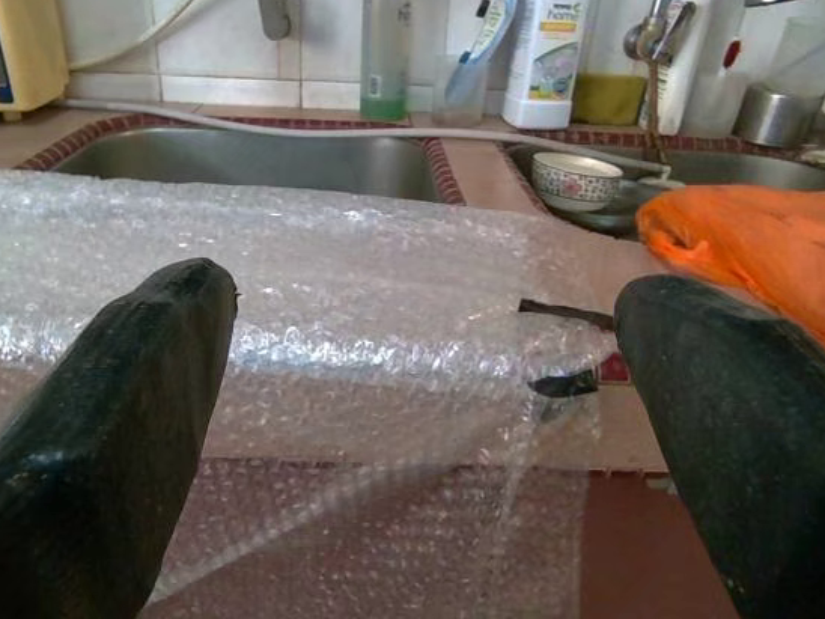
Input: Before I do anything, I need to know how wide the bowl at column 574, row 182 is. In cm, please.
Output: I'd put it at 9.2 centimetres.
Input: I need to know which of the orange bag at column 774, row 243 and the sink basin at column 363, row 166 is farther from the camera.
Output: That would be the sink basin.
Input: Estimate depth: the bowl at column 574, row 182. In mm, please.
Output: It's about 665 millimetres away.
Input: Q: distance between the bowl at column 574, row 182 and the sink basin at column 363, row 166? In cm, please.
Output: I get 25.7 centimetres.
